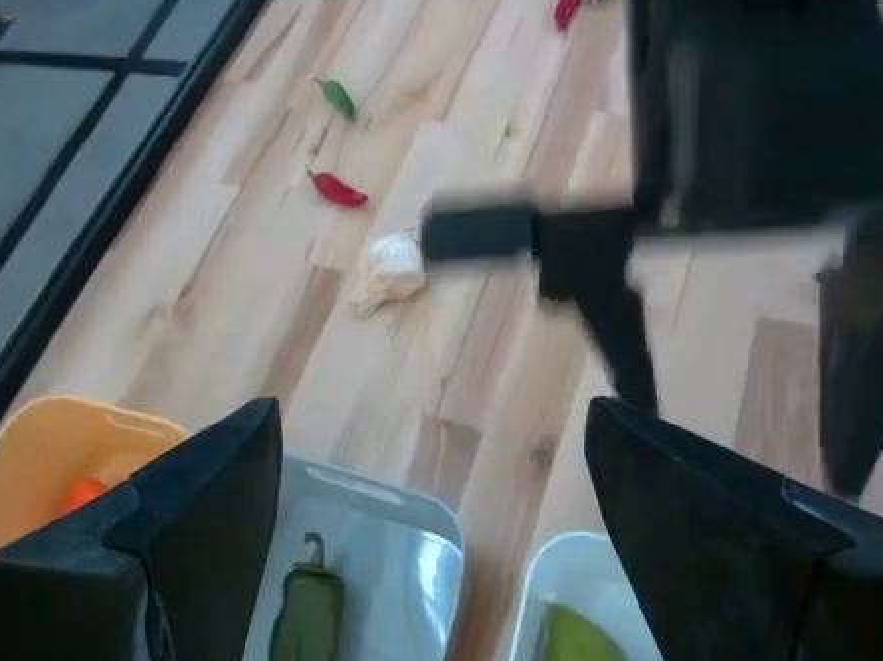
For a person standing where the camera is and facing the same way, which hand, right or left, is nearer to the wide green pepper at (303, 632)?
Left
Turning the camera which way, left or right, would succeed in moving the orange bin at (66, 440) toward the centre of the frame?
Left
